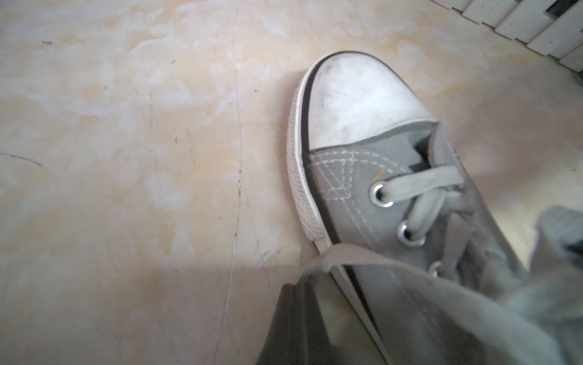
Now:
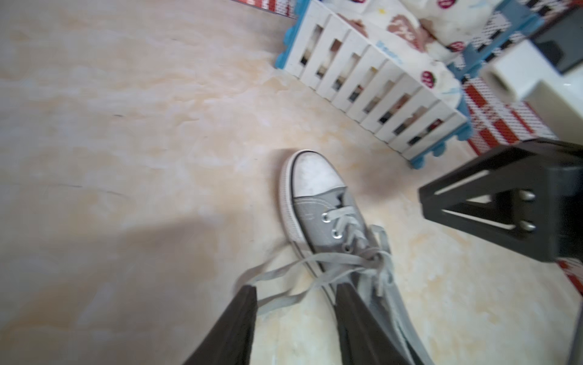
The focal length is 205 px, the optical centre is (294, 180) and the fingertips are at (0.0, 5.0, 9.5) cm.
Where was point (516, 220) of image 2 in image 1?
out of view
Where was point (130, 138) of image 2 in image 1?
[58, 73]
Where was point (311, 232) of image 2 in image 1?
[343, 227]
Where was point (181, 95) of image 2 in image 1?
[143, 4]
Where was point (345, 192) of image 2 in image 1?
[434, 135]
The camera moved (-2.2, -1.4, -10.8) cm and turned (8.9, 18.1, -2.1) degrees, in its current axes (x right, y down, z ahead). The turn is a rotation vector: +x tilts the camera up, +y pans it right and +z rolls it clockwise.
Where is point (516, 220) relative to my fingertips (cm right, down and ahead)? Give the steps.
In image 1: out of view, so can't triangulate
Estimated depth: about 16.2 cm
Right of the camera: about 17.7 cm
Down from the camera: about 3.0 cm
Offset = (right, down, depth) - fingertips = (17.7, 3.0, 16.2) - (0.0, 5.0, 9.5) = (17.7, -2.0, 6.7) cm
Would closing now pinch that exact spot? no
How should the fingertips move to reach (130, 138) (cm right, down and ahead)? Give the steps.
In image 1: (58, 73)
Lens distortion: small
Corrected for the turn = (58, 73) rotated by (-8.9, -18.1, 2.1) degrees = (-135, 46)
Parallax in x = -135 - 130 = -265 px
Pixels from centre = -135 - 294 = -429 px
Depth = (focal length * move right - pixels from centre * move ahead) / parallax = (205 * (-2.2) - (-429) * (-10.8)) / (-265) = (-451 - 4633.2) / (-265) = -5084.2 / (-265) = 19.2 cm
Right of the camera: about -15.4 cm
Down from the camera: about -3.7 cm
Offset = (right, down, depth) - fingertips = (-15.4, -3.7, 19.2) - (0.0, 5.0, 9.5) = (-15.4, -8.7, 9.7) cm
Would closing now pinch that exact spot? no
